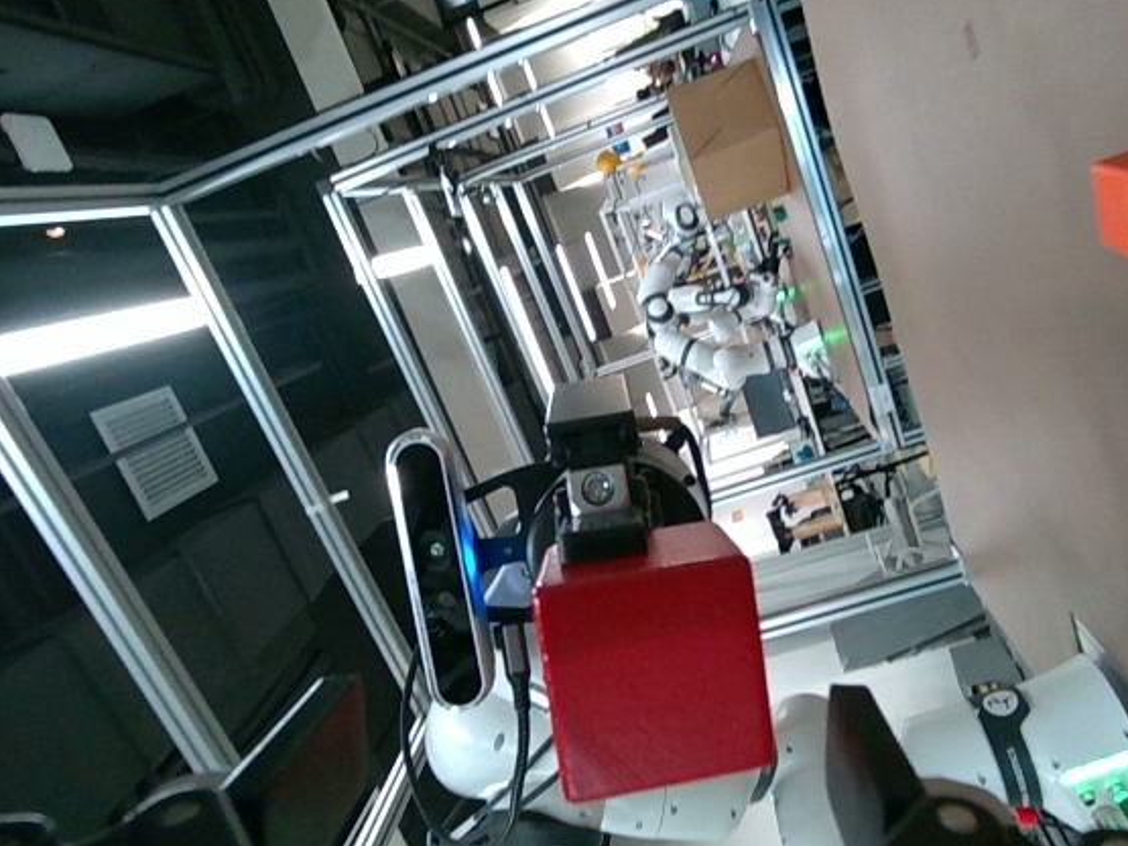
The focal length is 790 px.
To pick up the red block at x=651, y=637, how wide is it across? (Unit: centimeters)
About 8 centimeters.
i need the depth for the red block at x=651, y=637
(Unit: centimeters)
About 27 centimeters.
